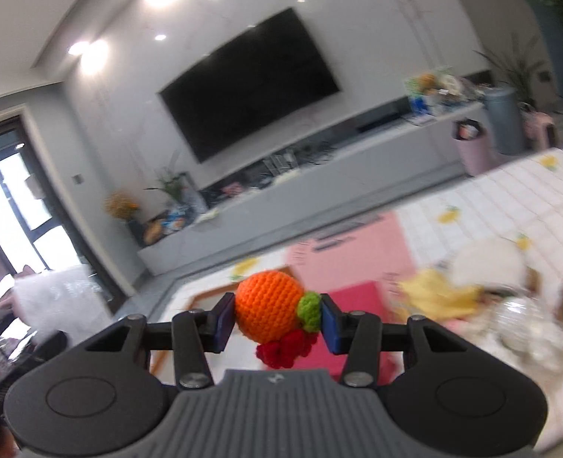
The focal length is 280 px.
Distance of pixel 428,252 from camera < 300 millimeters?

Nope.

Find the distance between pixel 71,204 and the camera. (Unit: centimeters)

201.9 centimeters.

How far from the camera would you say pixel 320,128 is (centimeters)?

185.9 centimeters.

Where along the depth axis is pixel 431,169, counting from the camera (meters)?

1.581 meters.

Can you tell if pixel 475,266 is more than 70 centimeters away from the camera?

Nope.

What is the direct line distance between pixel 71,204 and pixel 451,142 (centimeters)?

304.7 centimeters.

